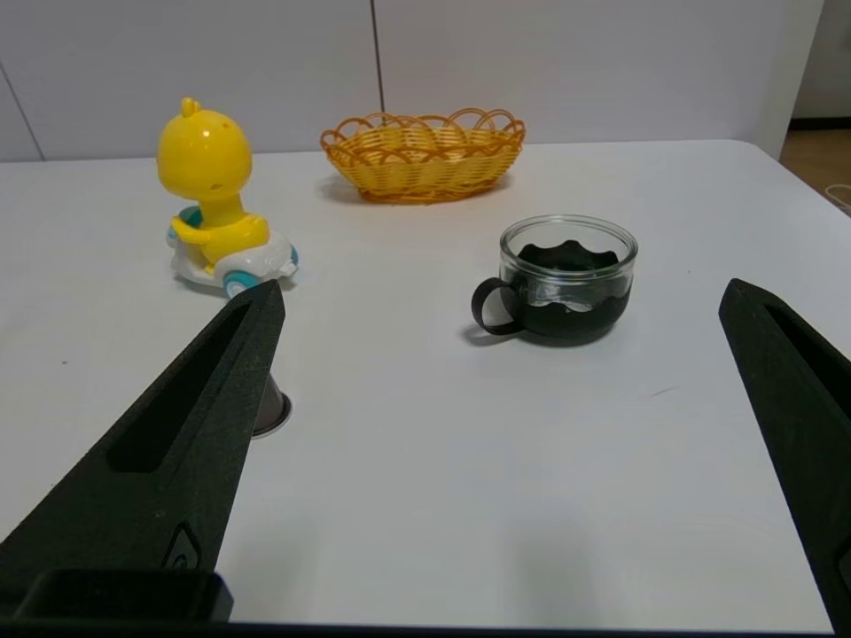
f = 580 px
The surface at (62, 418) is 0 mm above the table.
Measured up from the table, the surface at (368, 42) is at 109 mm.
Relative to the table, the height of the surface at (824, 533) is 130 mm.
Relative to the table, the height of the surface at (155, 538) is 147 mm.
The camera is 205 mm above the table.
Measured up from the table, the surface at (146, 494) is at 149 mm.
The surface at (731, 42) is 97 mm above the table.
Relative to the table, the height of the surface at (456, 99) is 49 mm.
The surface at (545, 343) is 0 mm above the table.
